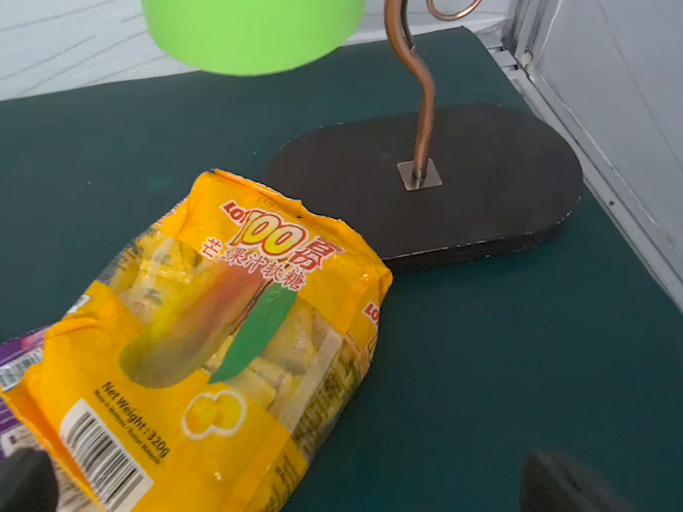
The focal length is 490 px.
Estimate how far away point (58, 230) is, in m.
0.369
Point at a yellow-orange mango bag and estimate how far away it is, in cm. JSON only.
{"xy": [184, 395], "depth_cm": 22.8}
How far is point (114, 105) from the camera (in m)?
0.463
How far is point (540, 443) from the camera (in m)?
0.256
